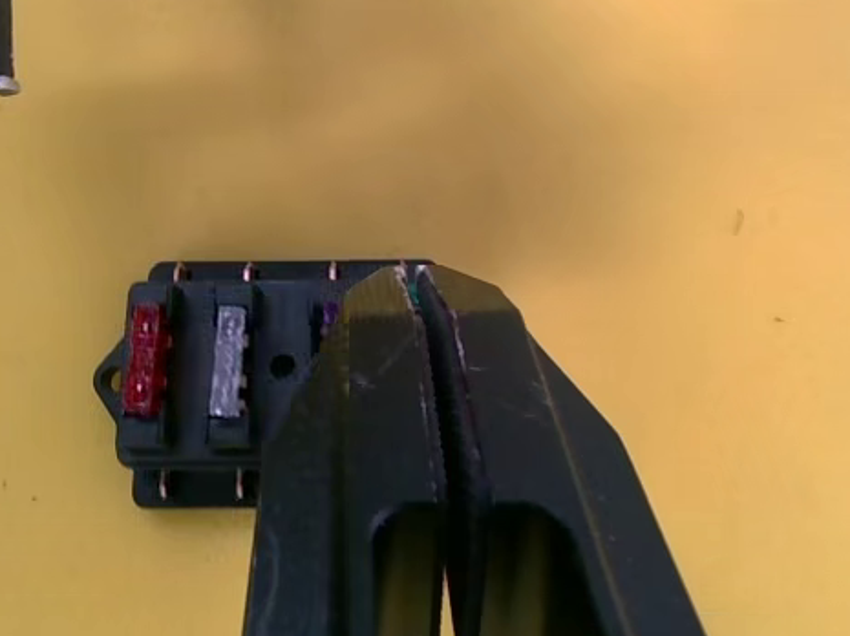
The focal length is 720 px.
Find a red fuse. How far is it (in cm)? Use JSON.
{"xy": [143, 392], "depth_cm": 12.6}
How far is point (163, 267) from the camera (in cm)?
14.8
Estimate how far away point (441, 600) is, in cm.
6.2
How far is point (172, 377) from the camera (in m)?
0.131
